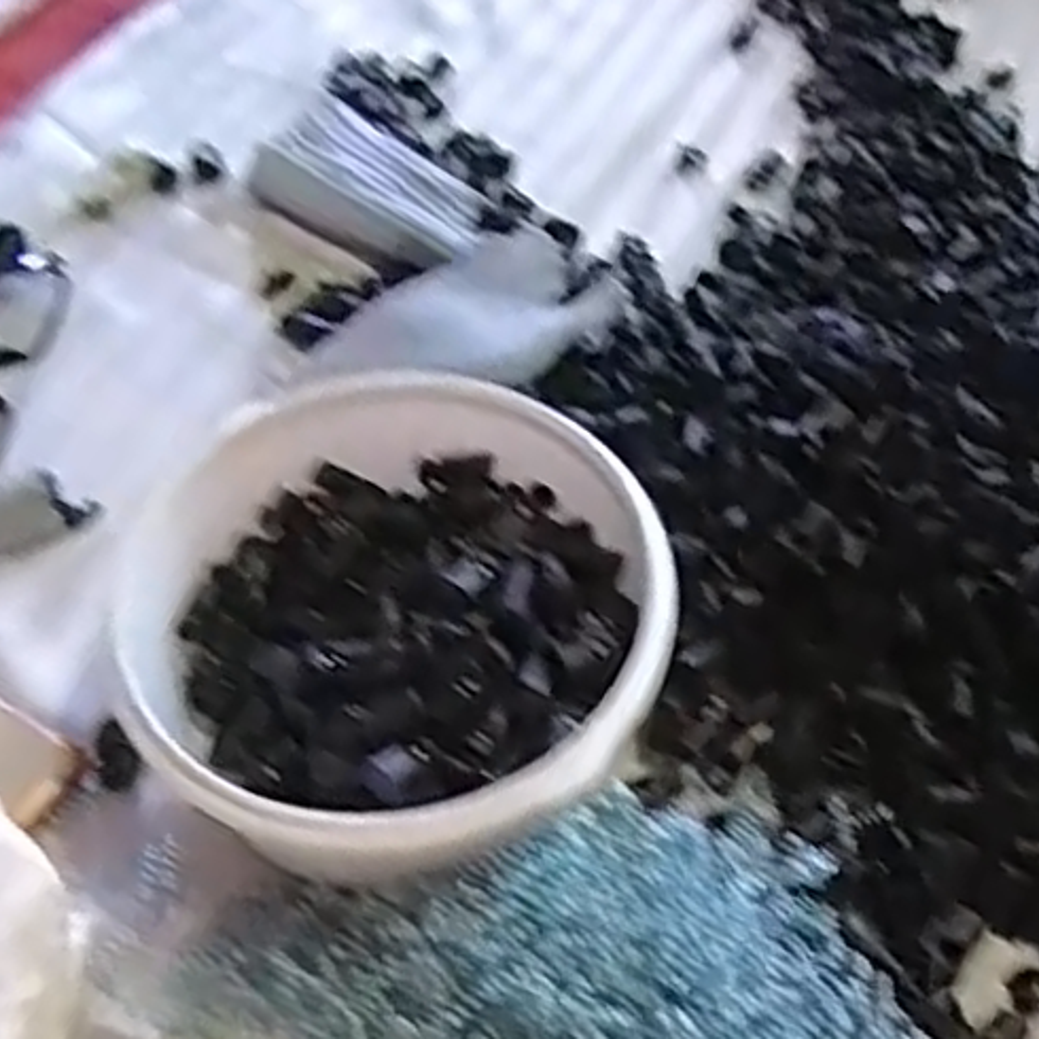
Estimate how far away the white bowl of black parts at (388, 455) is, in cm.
41.4
